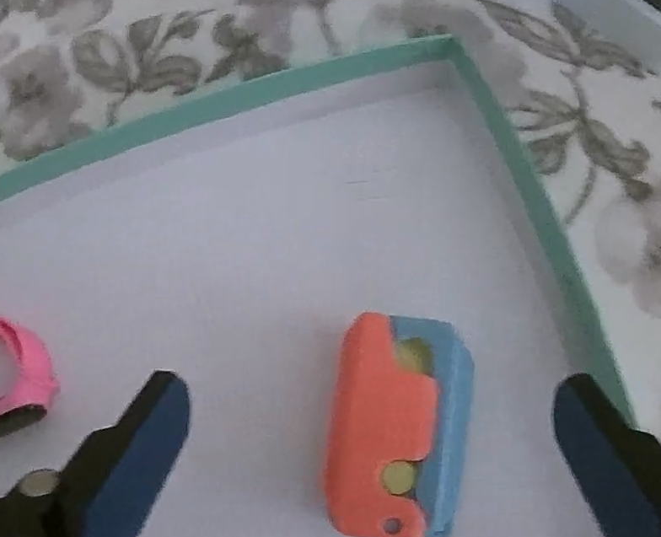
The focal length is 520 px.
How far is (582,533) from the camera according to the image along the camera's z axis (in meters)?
0.15

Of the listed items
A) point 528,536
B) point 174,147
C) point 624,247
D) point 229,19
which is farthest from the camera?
point 229,19

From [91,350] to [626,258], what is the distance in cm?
21.1

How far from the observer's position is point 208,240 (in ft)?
0.64

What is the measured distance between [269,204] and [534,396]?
12.0 cm

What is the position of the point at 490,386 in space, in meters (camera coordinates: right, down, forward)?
(0.054, 0.041, 0.167)

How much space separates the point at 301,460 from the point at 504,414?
70 millimetres

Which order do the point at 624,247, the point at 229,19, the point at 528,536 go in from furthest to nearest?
1. the point at 229,19
2. the point at 624,247
3. the point at 528,536

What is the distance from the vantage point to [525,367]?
0.551 feet

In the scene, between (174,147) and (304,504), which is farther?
(174,147)

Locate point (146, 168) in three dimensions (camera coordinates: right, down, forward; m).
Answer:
(-0.079, -0.041, 0.208)

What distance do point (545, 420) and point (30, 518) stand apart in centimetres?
15.5

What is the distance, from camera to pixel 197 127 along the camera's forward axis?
0.646ft

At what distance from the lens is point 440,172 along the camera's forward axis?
0.640 ft

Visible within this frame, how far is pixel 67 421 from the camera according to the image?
0.589 ft

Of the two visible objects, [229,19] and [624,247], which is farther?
[229,19]

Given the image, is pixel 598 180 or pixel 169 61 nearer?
pixel 598 180

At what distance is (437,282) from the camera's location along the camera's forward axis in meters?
0.18

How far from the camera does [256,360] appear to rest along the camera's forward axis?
180mm

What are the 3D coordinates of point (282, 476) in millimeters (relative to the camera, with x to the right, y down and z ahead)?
(-17, 70, 166)

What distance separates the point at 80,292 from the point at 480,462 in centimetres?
16.5

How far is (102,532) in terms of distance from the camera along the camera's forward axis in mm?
69

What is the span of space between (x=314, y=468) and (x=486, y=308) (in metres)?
0.08
